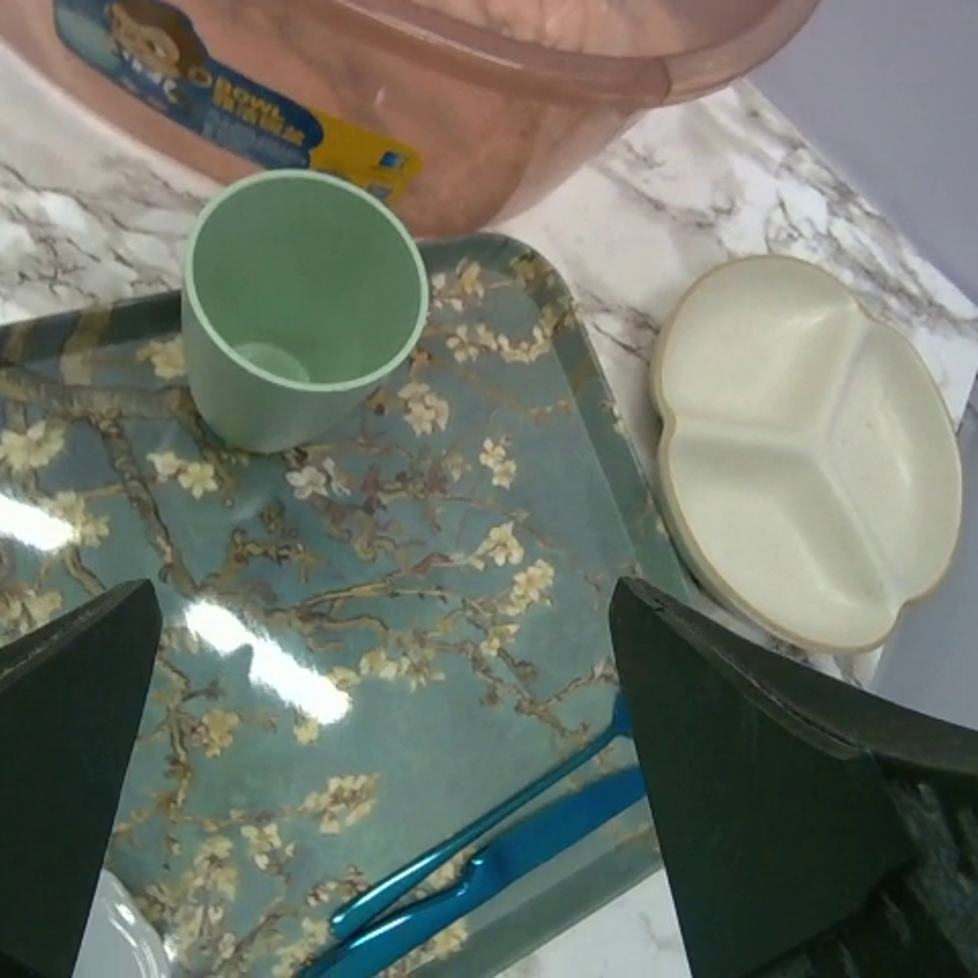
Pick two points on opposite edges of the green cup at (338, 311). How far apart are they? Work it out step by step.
True size ≈ 7.8 cm
Edge pixels: (182, 311), (426, 311)
Apparent size = 426 − 182 = 244 px
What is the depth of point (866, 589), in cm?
41.4
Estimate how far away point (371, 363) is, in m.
0.30
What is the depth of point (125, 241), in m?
0.35
